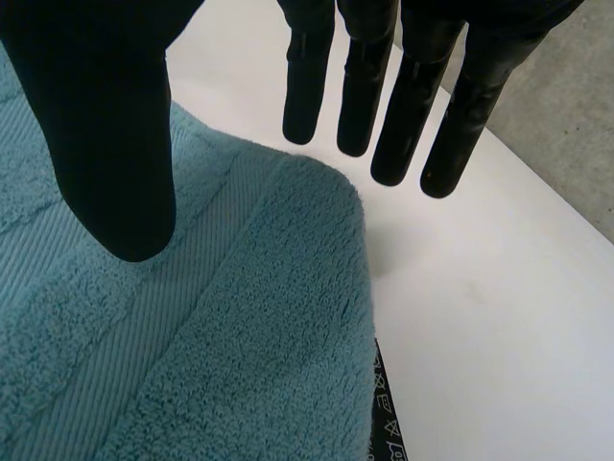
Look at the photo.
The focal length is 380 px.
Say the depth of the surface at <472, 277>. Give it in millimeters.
Around 307 mm.
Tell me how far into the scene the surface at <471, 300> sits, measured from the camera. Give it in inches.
Roughly 11.6 in.
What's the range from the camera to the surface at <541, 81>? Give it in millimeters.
Roughly 462 mm.
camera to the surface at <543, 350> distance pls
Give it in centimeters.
Close to 28.8 cm.
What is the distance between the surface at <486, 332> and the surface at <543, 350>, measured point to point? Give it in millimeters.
It comes to 50 mm.
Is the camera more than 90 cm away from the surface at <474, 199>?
No.
